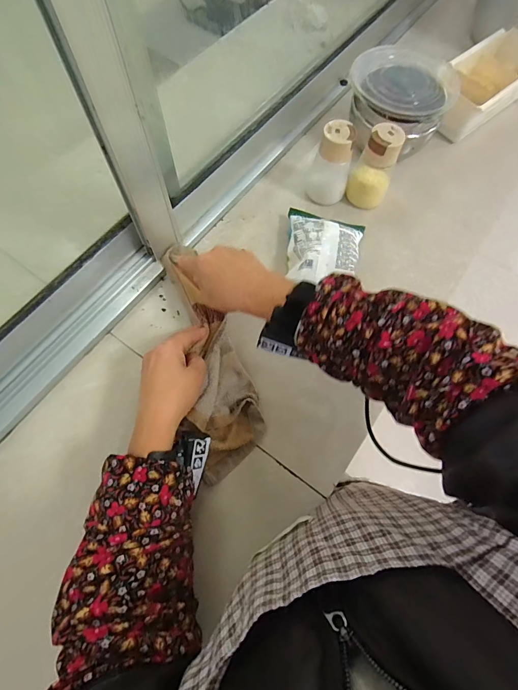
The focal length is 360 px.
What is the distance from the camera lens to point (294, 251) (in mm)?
504

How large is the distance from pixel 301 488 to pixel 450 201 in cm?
51.6

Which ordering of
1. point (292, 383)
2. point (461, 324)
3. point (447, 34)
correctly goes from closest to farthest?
point (461, 324), point (292, 383), point (447, 34)

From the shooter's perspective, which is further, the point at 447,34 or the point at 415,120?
the point at 447,34

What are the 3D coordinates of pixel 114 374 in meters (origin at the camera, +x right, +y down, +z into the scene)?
(-0.187, 0.038, 0.464)

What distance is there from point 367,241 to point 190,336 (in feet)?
1.102

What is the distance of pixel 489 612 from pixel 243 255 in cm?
34.5

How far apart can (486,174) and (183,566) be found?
72.9 centimetres

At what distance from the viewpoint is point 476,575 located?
0.615ft

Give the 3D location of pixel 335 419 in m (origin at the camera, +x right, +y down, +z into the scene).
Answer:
(0.095, 0.094, 0.450)

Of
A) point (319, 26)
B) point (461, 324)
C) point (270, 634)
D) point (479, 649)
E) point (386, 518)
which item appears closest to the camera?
point (479, 649)

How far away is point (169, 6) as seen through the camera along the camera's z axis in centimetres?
108.6

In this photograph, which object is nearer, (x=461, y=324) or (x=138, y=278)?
(x=461, y=324)

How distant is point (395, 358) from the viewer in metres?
0.305

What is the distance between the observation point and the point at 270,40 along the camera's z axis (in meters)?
0.698

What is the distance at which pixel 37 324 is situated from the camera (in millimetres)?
458

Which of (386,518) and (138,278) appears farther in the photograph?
(138,278)

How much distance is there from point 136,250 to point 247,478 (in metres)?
0.339

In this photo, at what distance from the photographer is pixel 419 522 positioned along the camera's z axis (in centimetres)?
24.4

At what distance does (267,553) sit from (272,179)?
53.8 cm

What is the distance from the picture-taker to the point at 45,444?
0.427 metres

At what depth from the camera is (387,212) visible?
0.585m

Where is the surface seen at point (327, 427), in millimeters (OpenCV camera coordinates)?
(86, 103, 447)
